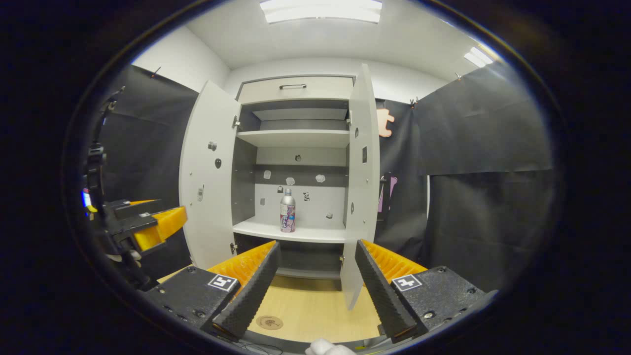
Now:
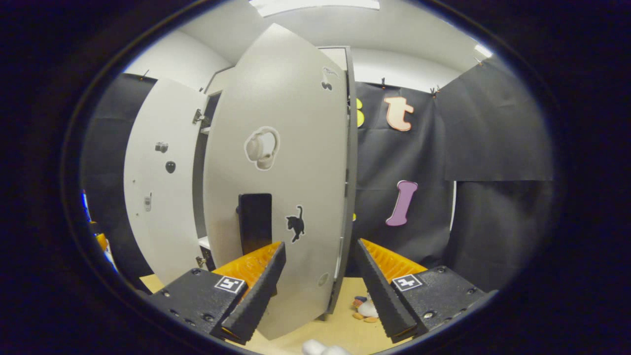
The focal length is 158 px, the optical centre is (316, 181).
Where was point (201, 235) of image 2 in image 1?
[236, 222]
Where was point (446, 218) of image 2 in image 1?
[423, 205]
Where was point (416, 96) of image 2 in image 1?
[397, 107]
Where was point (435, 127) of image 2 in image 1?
[412, 133]
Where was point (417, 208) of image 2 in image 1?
[398, 198]
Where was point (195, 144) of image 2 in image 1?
[234, 145]
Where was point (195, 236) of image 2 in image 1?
[231, 224]
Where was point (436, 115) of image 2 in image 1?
[413, 123]
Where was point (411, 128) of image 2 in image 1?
[391, 134]
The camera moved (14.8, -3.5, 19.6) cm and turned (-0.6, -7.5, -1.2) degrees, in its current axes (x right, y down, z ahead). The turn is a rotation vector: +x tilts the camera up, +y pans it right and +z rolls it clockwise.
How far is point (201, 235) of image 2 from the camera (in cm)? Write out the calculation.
Same point in image 1: (236, 222)
Lens distortion: too large to triangulate
Estimated depth ≈ 43.5 cm
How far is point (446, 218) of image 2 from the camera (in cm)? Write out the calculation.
Same point in image 1: (423, 205)
Lens distortion: too large to triangulate
Estimated depth ≈ 67.0 cm
